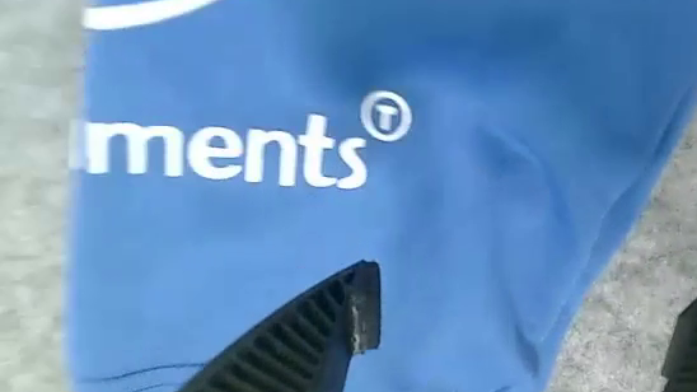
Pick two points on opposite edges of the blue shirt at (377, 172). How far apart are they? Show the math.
Physical span ≈ 15.7 cm
Opposite edges: (79, 143), (646, 199)
Apparent span = √((646 - 79)² + (199 - 143)²) = 570 px
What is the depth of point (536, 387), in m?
0.186
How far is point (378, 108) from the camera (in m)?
0.145
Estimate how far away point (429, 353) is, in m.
0.173
